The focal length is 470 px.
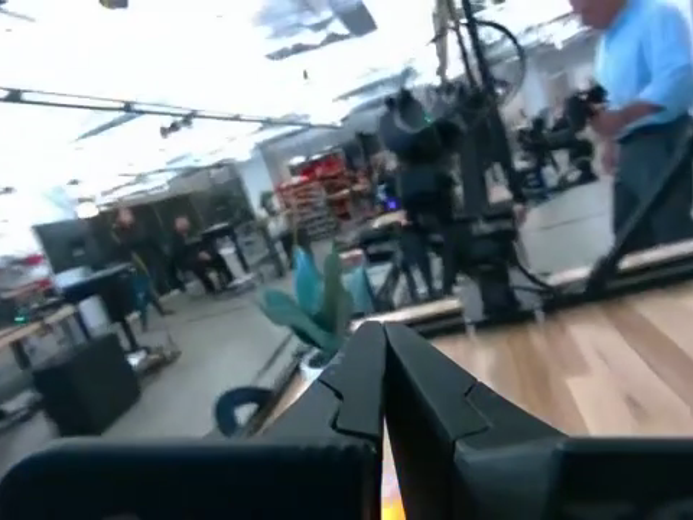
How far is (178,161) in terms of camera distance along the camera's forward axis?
187.94 inches

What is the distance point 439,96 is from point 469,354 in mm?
359

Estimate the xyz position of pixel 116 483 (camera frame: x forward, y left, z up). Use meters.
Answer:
(0.035, 0.018, -0.017)

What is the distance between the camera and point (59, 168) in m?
4.30

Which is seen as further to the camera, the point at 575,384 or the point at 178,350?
the point at 178,350

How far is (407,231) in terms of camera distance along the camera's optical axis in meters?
0.54

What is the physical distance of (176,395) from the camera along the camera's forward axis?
339.8cm

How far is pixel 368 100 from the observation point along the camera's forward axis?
15.370 feet

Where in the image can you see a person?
(646, 117)

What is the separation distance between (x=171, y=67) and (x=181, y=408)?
10.644ft

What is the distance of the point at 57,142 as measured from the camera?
14.363 feet

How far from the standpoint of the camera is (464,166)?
1.721 feet

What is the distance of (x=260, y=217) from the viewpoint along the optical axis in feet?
16.30

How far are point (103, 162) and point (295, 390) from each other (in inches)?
178.78

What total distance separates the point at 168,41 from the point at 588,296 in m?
4.52

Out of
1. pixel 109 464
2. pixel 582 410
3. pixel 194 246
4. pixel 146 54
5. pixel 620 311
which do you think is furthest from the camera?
pixel 194 246

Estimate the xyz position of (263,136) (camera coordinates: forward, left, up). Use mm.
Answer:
(4839, 858, 1274)

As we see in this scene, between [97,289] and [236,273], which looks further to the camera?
[236,273]
